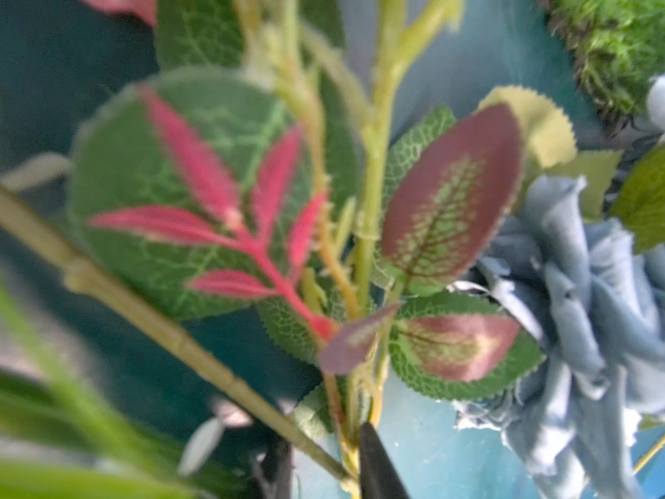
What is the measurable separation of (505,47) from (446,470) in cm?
17.4

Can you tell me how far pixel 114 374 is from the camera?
0.06 m

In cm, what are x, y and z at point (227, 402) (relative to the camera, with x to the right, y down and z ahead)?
(-2.9, 4.0, 7.4)

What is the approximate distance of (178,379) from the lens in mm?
68

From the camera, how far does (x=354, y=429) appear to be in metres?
0.09

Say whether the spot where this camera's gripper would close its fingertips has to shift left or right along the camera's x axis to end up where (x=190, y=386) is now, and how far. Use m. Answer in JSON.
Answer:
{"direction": "left", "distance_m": 0.034}

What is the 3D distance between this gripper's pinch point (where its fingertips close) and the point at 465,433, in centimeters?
9.2

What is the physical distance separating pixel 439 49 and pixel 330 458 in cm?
12.2

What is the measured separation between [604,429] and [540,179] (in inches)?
2.45

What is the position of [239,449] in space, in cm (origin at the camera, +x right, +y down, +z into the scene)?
(-2.8, 5.6, 7.9)

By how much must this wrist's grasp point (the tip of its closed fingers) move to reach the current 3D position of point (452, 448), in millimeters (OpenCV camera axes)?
(64, 38, 46)

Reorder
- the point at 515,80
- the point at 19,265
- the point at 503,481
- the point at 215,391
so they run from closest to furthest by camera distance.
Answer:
the point at 19,265
the point at 215,391
the point at 515,80
the point at 503,481

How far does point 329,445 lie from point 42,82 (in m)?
0.12

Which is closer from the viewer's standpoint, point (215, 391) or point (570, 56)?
point (215, 391)

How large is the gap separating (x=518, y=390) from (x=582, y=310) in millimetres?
26

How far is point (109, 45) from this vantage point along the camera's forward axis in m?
0.05

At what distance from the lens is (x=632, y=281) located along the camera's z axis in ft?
0.25

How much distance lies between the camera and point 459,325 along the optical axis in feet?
0.23

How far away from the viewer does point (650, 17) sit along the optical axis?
0.11 metres

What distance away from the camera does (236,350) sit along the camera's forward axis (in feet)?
0.24

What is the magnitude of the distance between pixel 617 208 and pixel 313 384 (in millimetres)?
109

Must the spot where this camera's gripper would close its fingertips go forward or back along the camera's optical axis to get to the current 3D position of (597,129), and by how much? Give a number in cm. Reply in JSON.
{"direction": "forward", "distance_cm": 3.2}

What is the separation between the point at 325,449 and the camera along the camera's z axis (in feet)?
0.31

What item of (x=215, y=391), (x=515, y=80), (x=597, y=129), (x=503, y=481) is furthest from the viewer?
(x=503, y=481)

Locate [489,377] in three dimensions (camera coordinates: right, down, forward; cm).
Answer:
(4.0, 3.1, 7.0)

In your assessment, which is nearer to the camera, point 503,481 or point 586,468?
point 586,468
